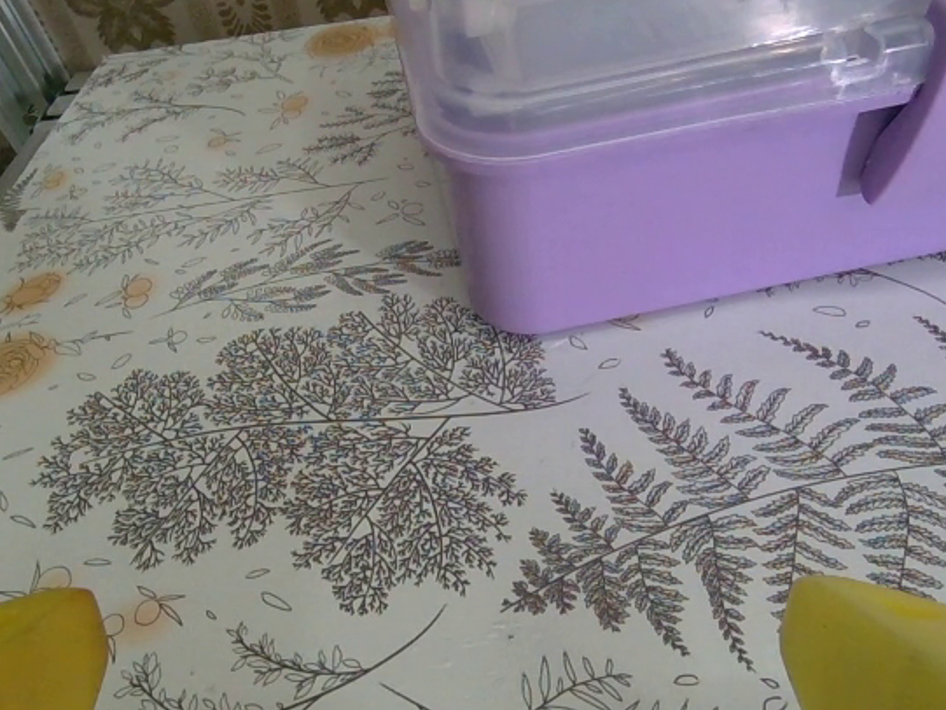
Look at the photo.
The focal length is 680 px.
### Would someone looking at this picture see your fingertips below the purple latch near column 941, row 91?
Yes.

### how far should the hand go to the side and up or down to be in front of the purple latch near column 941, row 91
Shift 108 mm right and 62 mm up.

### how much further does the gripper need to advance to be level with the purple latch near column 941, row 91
It's 88 mm.

